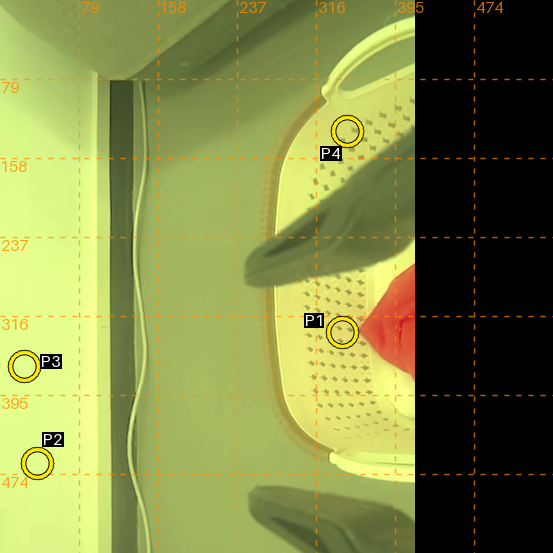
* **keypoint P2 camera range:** 66.1 centimetres
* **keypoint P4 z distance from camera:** 46.9 centimetres
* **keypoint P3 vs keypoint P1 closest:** keypoint P1
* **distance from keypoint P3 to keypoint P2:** 13.5 centimetres
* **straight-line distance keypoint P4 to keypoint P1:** 18.3 centimetres
